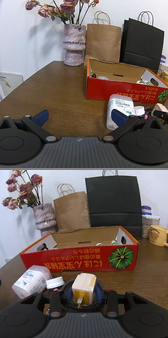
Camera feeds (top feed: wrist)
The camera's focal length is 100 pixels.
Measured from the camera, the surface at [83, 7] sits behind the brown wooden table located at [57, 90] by 17.0 cm.
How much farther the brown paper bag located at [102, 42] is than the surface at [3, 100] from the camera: 29.9 cm.
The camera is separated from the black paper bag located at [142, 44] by 45.6 cm.
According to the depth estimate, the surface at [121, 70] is 48.4 cm from the camera.
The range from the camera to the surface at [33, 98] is 27.2 cm.
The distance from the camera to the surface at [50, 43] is 63.7 cm.
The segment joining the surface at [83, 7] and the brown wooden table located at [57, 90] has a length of 55.4 cm.
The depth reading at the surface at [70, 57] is 55.2 cm.
